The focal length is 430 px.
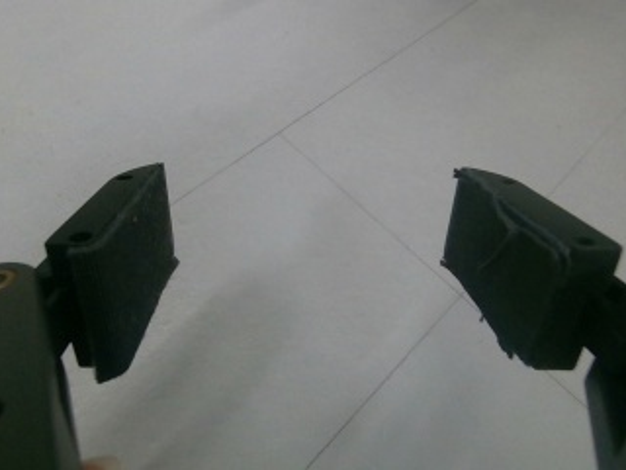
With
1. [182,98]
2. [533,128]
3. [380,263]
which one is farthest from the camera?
[533,128]

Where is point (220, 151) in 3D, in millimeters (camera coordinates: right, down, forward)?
(-36, -32, 164)

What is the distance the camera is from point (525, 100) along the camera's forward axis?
201 millimetres

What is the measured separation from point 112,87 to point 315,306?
124 millimetres

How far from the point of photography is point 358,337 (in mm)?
137

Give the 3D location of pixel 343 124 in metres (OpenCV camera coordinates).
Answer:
(0.012, -0.046, 0.179)

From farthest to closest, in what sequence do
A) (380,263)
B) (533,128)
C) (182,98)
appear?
(533,128) > (182,98) > (380,263)

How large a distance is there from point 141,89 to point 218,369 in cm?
12.0

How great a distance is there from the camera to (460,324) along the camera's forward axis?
145 mm

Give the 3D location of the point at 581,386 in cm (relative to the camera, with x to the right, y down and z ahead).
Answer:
(8.6, 4.9, 14.1)

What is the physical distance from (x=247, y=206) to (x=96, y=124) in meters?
0.07

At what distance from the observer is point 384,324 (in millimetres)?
141

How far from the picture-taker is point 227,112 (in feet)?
0.57

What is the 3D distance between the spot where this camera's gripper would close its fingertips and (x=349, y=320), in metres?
0.05

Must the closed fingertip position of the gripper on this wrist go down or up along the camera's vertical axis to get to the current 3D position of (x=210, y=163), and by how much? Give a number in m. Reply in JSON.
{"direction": "up", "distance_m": 0.023}

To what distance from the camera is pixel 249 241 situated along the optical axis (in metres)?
0.15

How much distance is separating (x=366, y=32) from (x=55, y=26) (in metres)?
0.14

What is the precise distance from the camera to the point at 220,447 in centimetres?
11.6

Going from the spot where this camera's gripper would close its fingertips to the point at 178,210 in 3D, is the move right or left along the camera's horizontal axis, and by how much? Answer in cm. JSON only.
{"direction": "left", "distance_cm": 4.5}

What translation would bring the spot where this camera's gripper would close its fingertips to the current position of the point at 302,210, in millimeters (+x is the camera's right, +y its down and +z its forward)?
(-1, -4, 49)

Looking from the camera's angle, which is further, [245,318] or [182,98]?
[182,98]

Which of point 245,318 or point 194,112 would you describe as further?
point 194,112

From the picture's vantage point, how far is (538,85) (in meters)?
0.21

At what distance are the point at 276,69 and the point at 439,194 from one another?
89mm

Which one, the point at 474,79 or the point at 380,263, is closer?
the point at 380,263

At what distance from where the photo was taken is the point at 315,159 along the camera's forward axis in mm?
168

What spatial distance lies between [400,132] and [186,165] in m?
0.09
